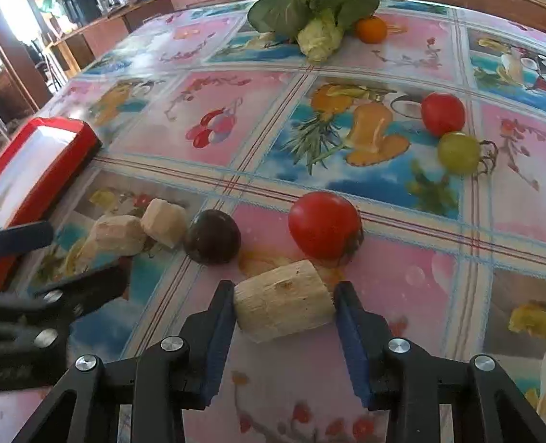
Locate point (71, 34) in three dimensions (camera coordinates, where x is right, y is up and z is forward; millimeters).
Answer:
(-1205, 1089, 1183)

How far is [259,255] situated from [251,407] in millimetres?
75

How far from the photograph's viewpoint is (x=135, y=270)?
0.160 meters

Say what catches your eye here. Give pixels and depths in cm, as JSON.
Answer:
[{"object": "red tomato", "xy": [326, 225], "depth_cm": 12.5}, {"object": "leafy green vegetable", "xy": [316, 8], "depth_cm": 22.1}, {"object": "dark round fruit", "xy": [213, 237], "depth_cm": 13.8}, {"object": "small orange fruit", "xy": [371, 29], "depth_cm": 24.2}, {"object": "green tomato", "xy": [459, 152], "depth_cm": 13.9}, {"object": "pale peeled chunk", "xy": [282, 305], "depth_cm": 10.3}]

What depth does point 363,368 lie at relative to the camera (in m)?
0.070

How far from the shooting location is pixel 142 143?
0.230 metres

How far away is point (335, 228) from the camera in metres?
0.123

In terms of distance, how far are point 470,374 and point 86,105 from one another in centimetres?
45.0

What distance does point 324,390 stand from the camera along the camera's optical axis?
10.9 cm

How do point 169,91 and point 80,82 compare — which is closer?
point 169,91

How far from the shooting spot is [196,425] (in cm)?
10.8

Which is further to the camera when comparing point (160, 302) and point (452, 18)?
point (452, 18)

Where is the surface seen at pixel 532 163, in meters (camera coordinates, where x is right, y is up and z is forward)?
(0.178, 0.039, 0.143)

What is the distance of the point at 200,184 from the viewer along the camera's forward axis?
186mm

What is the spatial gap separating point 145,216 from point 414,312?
145 millimetres

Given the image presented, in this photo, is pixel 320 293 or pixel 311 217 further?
pixel 311 217

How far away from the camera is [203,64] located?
29.7cm

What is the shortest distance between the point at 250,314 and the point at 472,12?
1.371ft
